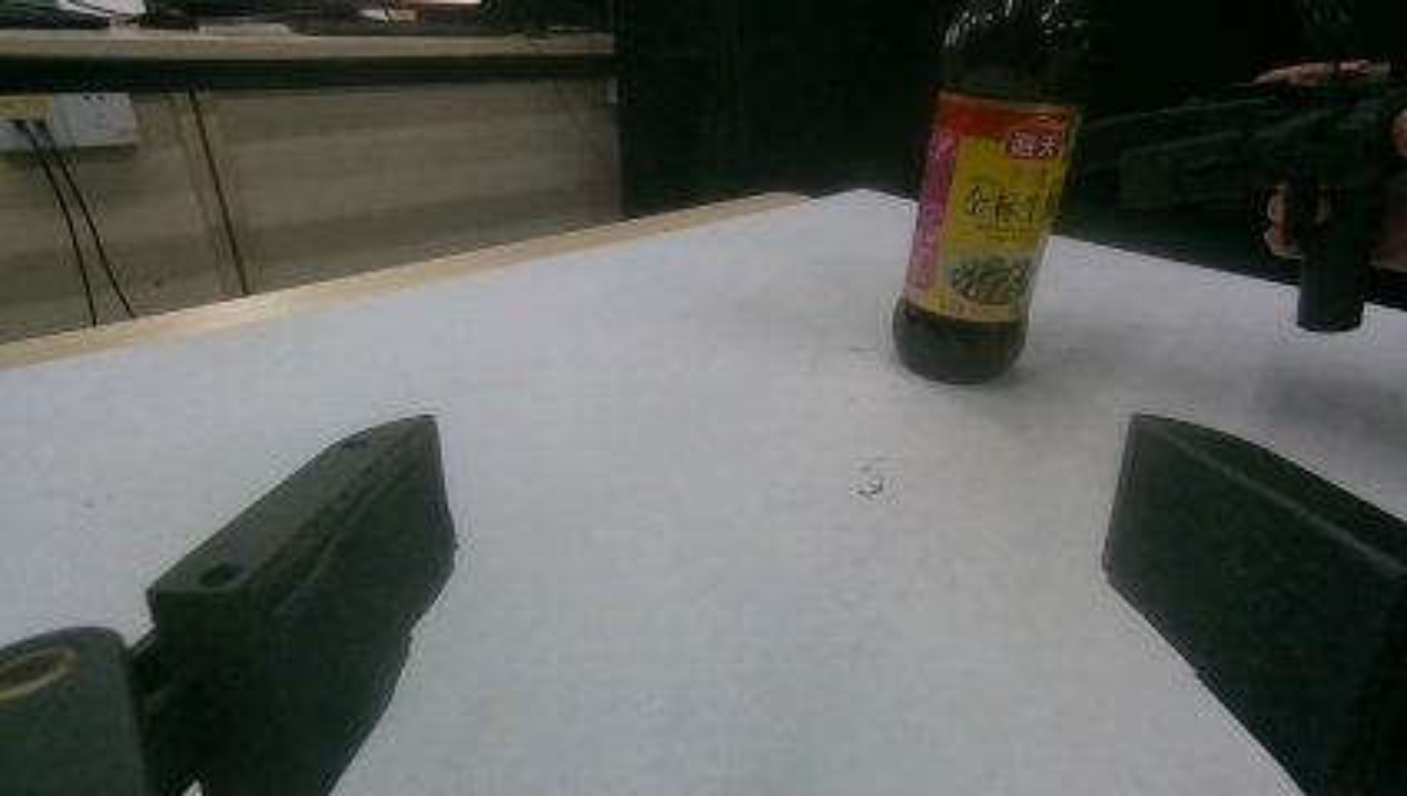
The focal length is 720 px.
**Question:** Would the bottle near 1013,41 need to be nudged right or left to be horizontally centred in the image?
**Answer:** left

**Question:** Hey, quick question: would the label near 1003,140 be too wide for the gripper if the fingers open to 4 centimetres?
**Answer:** yes

